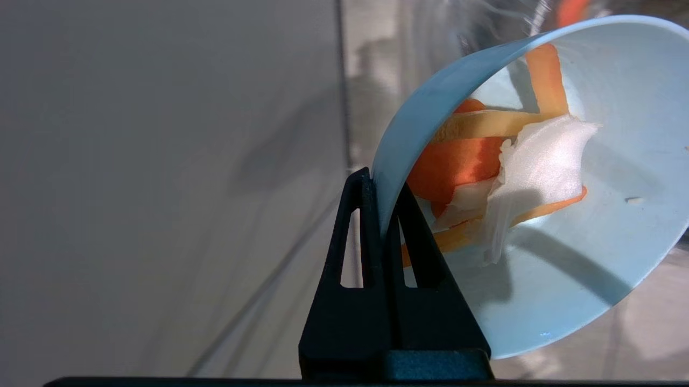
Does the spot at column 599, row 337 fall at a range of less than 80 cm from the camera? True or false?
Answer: True.
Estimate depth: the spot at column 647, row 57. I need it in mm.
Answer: Approximately 100 mm.
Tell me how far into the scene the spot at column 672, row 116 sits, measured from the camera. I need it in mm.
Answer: Estimated at 118 mm.
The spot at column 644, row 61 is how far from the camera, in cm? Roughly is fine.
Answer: Depth: 10 cm.
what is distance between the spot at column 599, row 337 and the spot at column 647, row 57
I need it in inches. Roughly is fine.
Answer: It comes to 22 in.
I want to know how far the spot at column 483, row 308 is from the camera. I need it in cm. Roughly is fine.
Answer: 15 cm from the camera.
